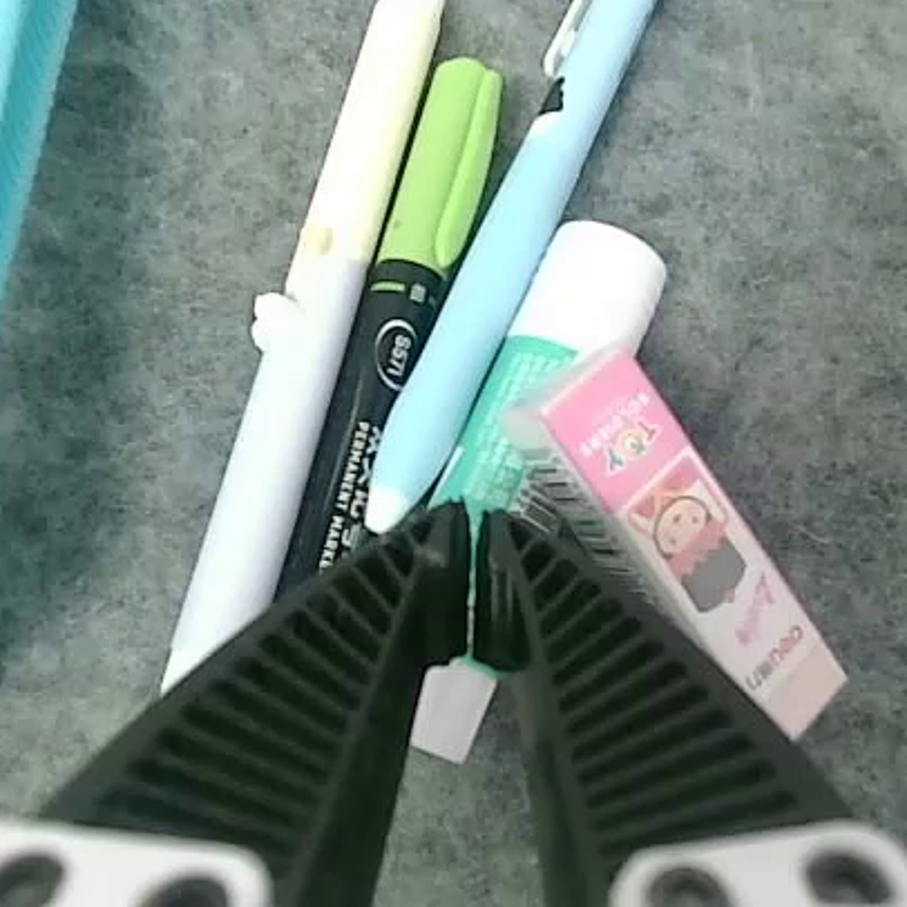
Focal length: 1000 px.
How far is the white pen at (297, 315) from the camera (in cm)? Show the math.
Physical size ≈ 1.5 cm
Edge pixels: (258, 304), (348, 331)
Size in pixels = √((348 - 258)² + (331 - 304)²) = 94 px
Depth = focal length × physical size / size in pixels = 1000 × 1.5 / 94 = 16.0 cm
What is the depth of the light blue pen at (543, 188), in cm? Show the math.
Physical size ≈ 1.1 cm
Edge pixels: (508, 173), (567, 199)
Size in pixels = √((567 - 508)² + (199 - 173)²) = 64 px
Depth = focal length × physical size / size in pixels = 1000 × 1.1 / 64 = 17.2 cm
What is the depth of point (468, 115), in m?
0.172
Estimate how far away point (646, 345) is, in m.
0.169
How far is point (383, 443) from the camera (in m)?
0.153
